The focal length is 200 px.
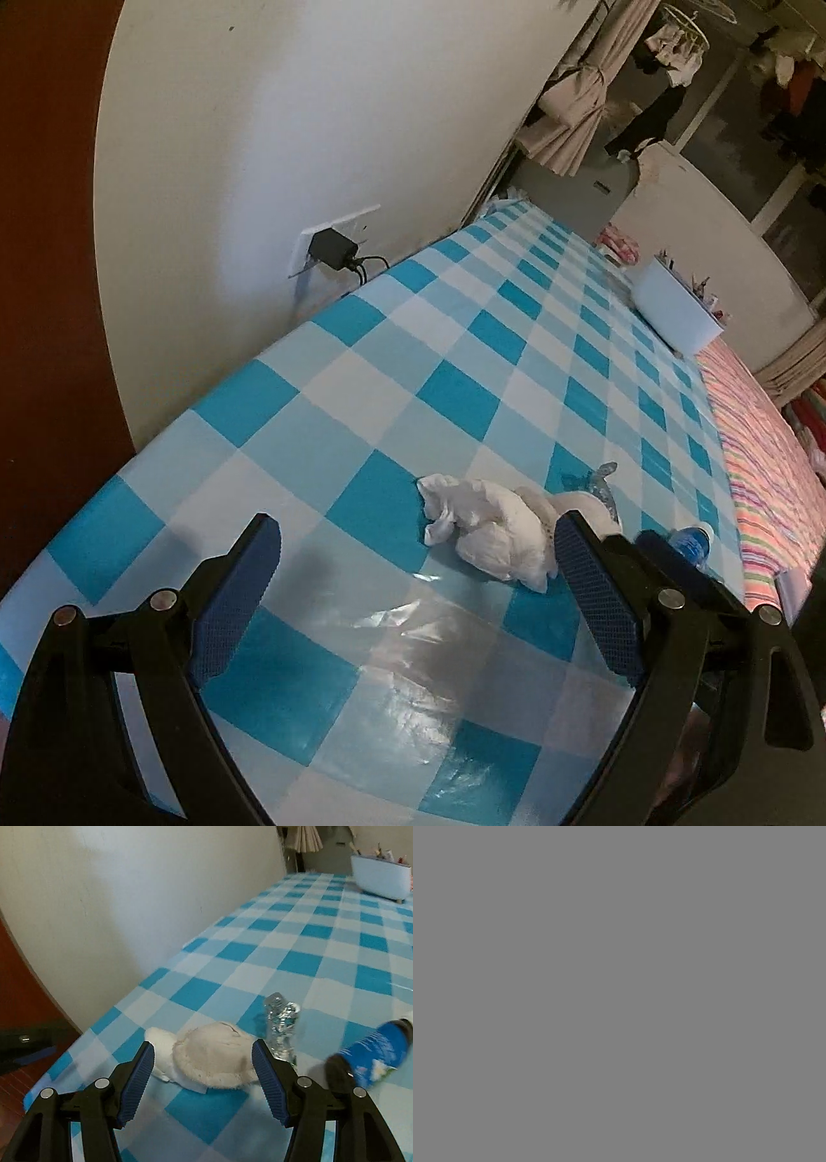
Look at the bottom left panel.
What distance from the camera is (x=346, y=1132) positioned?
0.05 m

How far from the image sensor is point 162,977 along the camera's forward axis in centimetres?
34.2

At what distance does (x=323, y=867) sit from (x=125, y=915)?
6.063 ft

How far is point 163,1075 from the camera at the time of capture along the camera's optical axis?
17.4 centimetres

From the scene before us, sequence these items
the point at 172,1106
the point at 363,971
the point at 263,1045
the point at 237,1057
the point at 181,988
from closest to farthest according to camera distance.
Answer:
the point at 263,1045 → the point at 237,1057 → the point at 172,1106 → the point at 363,971 → the point at 181,988

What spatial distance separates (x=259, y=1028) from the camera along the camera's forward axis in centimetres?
20.5

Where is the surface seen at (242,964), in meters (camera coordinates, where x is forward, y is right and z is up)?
(0.303, 0.055, 0.045)

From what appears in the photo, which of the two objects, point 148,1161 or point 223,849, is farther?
point 223,849

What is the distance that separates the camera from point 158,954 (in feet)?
1.98

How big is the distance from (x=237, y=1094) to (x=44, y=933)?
1.615 ft

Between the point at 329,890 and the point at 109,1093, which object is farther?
the point at 329,890

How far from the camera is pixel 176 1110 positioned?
0.16 meters

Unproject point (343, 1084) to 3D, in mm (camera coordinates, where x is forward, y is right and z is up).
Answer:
(108, 98, -64)

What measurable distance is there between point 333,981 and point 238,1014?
0.13m

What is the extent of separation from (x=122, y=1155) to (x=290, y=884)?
0.81 meters

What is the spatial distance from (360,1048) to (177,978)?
0.28 metres

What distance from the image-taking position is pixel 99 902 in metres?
0.42

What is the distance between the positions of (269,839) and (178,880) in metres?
0.89

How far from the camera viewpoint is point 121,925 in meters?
0.49

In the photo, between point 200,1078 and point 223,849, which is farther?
point 223,849

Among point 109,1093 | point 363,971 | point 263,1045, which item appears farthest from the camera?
point 363,971

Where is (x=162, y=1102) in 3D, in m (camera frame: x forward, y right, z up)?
(0.169, -0.042, -0.104)

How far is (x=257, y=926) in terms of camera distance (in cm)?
38.9
